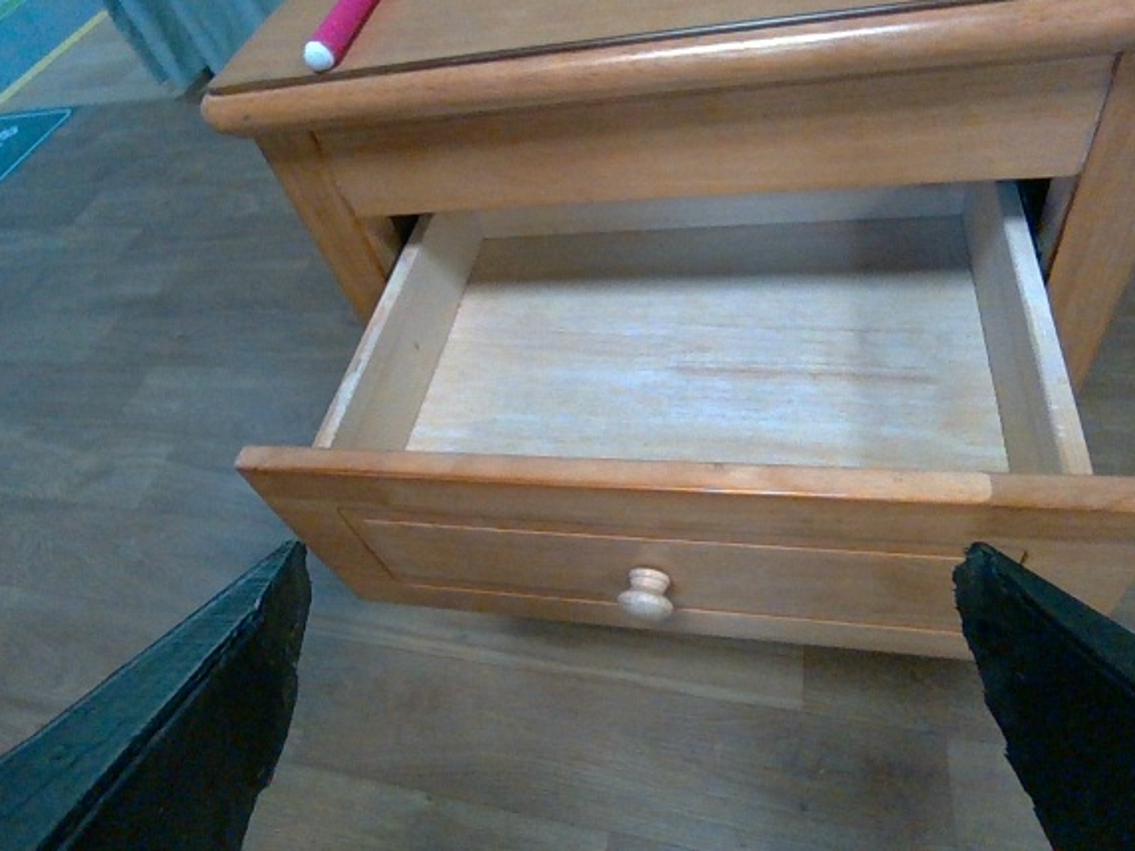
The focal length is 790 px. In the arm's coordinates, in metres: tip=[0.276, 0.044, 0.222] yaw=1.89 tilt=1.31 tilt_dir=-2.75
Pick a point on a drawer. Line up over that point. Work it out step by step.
Drawer: pixel (514, 542)
Where the gripper would land: below the image
Offset right in the image ≈ -0.078 m
Offset up in the image ≈ 0.143 m
Image right, in the arm's axes = (cos(yaw), sin(yaw)) = (cos(1.89), sin(1.89)) = (-0.314, 0.949)
Image up, in the arm's axes = (-sin(yaw), cos(yaw)) = (-0.949, -0.314)
Move = offset right · image right + offset up · image up = -0.078 · (-0.314, 0.949) + 0.143 · (-0.949, -0.314) = (-0.111, -0.119) m
New position = tip + move = (0.276, 0.044) + (-0.111, -0.119) = (0.165, -0.075) m
Length of the move = √((-0.111)² + (-0.119)²) = 0.163 m
Lined up already (within 0.02 m)? 0.163 ≥ 0.02, so no
